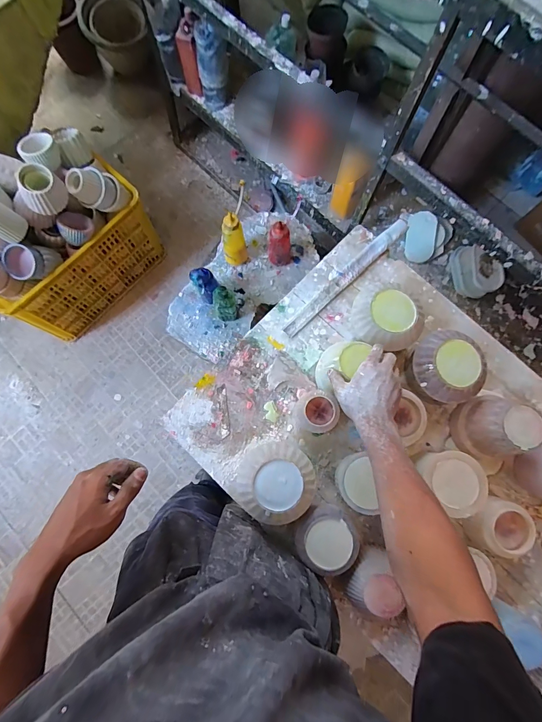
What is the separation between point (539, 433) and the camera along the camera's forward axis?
1.799ft

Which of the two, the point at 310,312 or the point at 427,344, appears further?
the point at 310,312

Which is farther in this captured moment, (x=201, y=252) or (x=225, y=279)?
(x=201, y=252)

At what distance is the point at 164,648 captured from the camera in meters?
0.259

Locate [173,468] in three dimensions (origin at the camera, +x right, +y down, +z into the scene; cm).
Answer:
(-39.2, 43.0, 133.7)

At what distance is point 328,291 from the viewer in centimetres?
71.1

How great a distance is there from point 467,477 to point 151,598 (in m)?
0.490

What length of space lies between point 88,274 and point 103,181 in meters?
0.329

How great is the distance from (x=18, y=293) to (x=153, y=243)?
0.528 meters

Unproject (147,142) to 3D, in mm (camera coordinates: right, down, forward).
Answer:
(-598, -1053, 1683)

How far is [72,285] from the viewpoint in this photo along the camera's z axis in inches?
48.21

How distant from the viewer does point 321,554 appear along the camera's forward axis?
54.3 cm

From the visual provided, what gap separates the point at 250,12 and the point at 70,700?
216.5 centimetres

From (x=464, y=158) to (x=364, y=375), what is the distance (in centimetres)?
113.9

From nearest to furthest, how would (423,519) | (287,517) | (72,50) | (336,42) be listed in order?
(423,519) < (287,517) < (336,42) < (72,50)

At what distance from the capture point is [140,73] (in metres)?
1.702

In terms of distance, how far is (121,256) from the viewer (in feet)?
4.286

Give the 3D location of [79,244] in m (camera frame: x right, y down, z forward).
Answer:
(-0.637, -0.384, 1.135)

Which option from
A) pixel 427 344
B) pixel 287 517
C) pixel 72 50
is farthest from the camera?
pixel 72 50

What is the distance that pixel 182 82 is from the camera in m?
1.302

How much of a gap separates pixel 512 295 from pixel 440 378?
80.8 cm

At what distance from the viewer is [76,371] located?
1407mm

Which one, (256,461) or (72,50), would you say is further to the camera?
(72,50)
